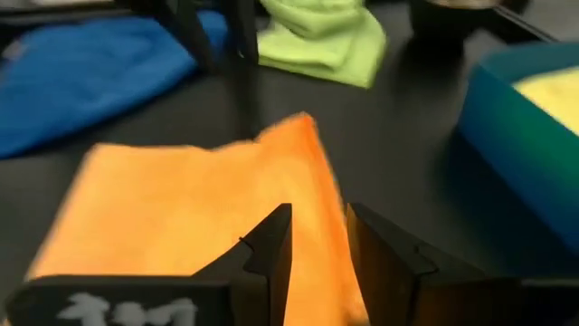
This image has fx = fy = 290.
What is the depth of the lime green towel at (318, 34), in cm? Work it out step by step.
Real size ≈ 15.3 cm
Opposite edges: (270, 24), (383, 48)
Size in the image = sqrt((383 - 270)^2 + (48 - 24)^2) = 116 px
Distance from the camera = focal length * real size / size in the image = 290 * 15.3 / 116 = 38.2 cm
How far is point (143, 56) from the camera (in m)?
0.350
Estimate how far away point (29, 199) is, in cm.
22.7
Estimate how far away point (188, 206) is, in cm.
21.5
